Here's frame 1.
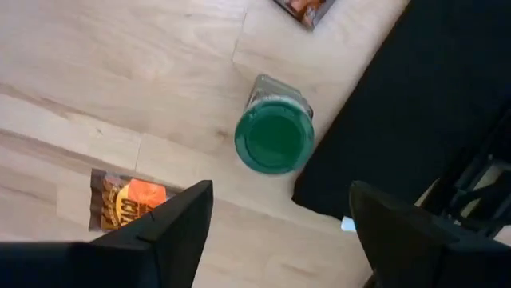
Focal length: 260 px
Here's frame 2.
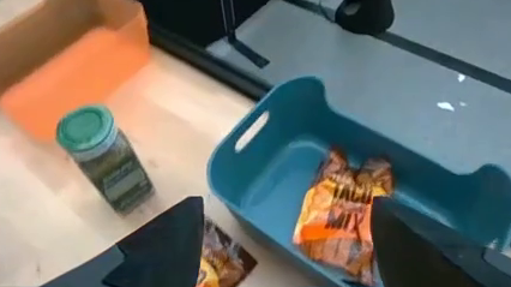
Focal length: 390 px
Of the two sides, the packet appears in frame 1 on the left.
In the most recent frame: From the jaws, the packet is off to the right as seen in the photo.
